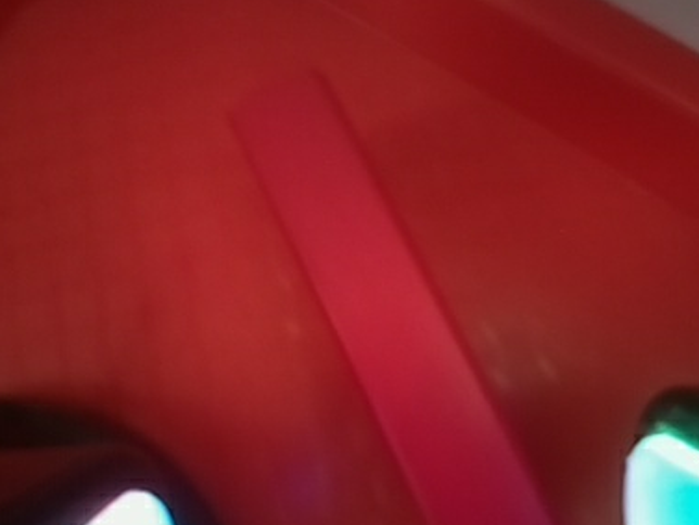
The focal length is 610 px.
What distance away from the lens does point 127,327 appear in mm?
120

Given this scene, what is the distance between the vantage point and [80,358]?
0.120 metres

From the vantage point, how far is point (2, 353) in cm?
12.2

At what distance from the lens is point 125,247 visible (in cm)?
12.3

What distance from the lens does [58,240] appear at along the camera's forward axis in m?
0.125
